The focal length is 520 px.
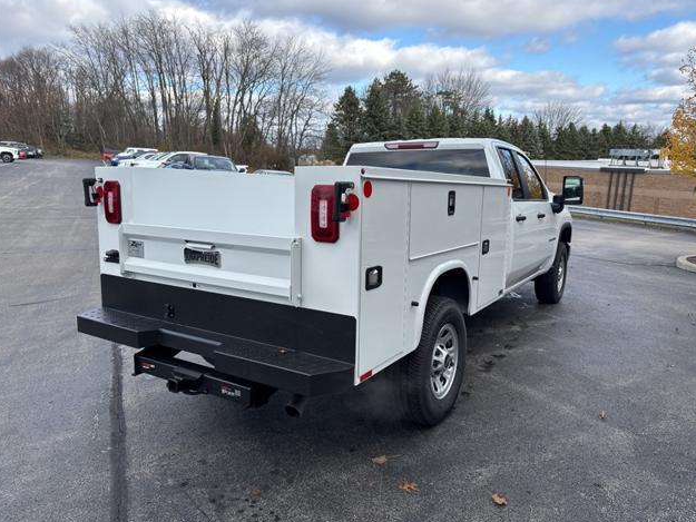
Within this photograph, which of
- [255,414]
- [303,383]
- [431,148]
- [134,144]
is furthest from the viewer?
[134,144]

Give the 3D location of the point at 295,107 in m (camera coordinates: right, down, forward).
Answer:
(-5.28, -15.51, 52.43)

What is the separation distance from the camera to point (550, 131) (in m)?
72.4

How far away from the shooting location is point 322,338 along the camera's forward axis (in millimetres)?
2800

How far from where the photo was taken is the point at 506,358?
16.9ft

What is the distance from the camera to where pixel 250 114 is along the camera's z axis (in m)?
53.3

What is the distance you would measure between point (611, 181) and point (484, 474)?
31.8 m

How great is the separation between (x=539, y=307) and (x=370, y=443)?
14.6ft

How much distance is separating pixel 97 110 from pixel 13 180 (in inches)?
1718

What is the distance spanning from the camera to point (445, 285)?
3.97m

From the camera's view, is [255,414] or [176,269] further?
[255,414]

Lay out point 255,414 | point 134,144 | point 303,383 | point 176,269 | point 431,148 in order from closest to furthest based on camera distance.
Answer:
point 303,383, point 176,269, point 255,414, point 431,148, point 134,144

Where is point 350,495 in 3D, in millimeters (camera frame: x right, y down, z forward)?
(13, 1324, 2939)

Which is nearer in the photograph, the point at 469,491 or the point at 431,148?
the point at 469,491

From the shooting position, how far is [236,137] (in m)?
53.3

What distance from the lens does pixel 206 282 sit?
125 inches

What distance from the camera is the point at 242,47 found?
53011mm

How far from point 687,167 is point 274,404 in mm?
11011

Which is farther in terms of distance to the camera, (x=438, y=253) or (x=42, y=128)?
(x=42, y=128)

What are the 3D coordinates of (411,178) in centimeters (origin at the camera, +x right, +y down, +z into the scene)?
(37, -48, 302)

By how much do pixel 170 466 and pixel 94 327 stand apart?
104cm

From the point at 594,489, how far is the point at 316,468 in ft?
5.38

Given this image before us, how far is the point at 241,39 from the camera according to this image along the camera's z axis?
173ft
